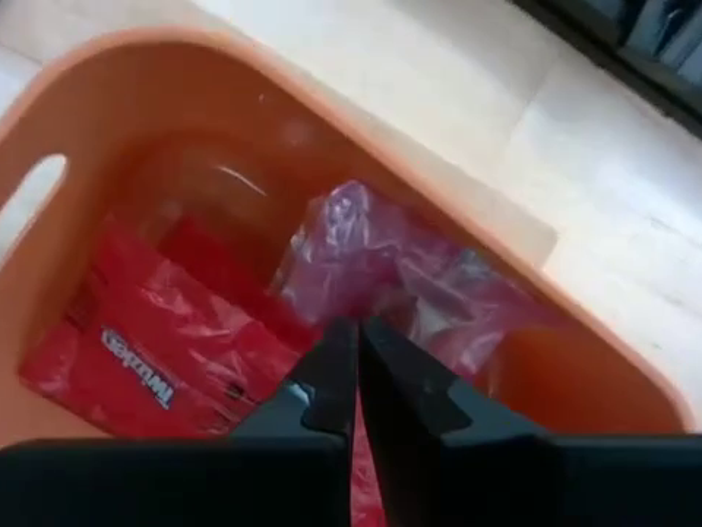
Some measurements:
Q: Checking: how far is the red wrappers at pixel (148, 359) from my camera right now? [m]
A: 0.119 meters
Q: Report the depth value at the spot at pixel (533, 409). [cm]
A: 14.3 centimeters
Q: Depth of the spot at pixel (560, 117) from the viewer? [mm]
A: 158 millimeters
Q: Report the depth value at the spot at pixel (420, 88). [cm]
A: 14.8 centimeters
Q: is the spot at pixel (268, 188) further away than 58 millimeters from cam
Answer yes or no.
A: Yes
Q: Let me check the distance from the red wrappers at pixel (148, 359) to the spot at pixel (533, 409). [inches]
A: 4.3 inches
